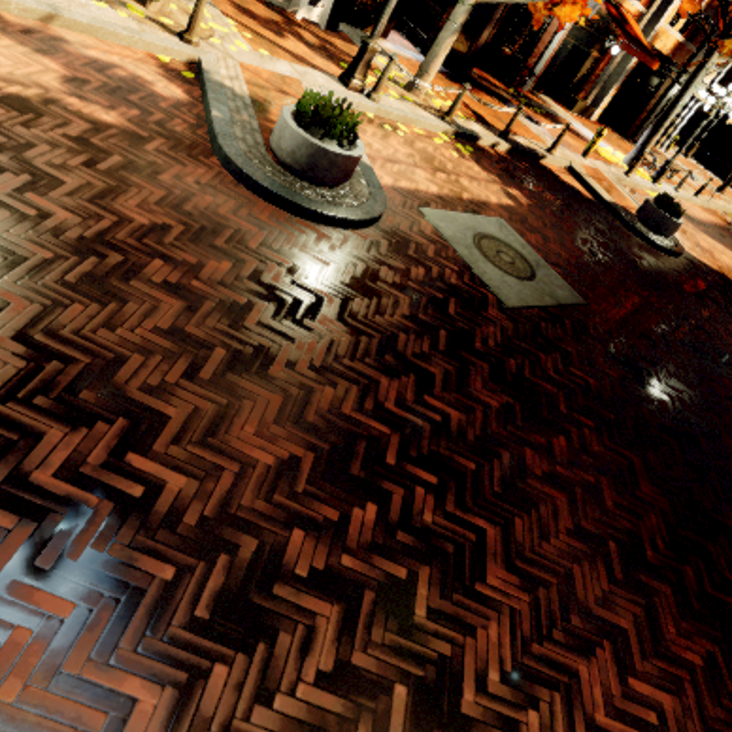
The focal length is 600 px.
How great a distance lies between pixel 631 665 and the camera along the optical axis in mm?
4227

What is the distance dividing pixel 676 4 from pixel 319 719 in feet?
82.8

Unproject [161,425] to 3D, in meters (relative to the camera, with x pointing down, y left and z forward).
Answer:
(0.34, 1.23, 3.90)

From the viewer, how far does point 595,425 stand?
626 cm

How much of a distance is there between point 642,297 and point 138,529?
922 centimetres

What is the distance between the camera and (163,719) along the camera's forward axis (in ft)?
9.41

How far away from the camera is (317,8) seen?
12.0 meters

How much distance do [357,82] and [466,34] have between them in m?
7.84

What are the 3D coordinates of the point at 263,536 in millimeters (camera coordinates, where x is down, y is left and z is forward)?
(961, 570, 3677)

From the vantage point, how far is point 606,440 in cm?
615

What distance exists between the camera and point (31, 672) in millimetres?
2785

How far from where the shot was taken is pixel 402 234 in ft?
24.2

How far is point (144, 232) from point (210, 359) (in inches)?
56.8

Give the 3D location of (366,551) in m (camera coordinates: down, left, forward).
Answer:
(1.13, -0.03, 3.92)

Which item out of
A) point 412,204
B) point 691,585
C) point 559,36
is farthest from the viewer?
point 559,36

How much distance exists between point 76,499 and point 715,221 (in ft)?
74.4

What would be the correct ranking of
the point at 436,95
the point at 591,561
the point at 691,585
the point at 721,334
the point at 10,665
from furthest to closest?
1. the point at 436,95
2. the point at 721,334
3. the point at 691,585
4. the point at 591,561
5. the point at 10,665

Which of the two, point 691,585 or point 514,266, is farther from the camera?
point 514,266

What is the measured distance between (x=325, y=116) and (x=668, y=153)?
27255mm

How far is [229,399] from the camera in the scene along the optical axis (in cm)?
428

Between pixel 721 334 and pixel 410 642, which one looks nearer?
pixel 410 642

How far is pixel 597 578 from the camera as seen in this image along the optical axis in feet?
15.3

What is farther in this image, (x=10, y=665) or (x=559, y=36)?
(x=559, y=36)
